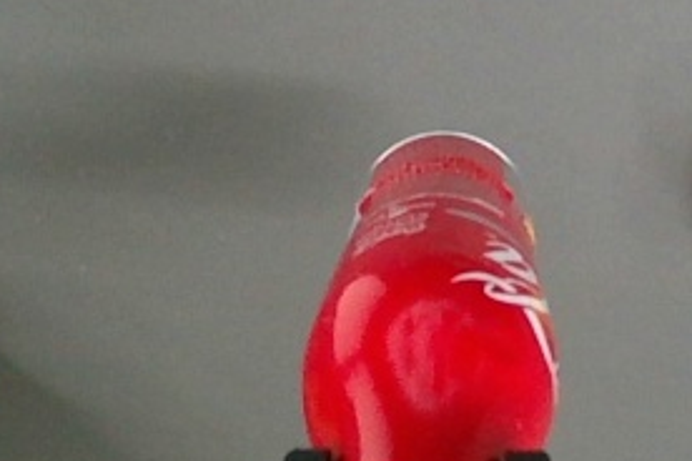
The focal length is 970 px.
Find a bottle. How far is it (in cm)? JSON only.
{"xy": [429, 362], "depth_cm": 16.0}
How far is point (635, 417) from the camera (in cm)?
61.1
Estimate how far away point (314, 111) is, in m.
0.530
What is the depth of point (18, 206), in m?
0.550
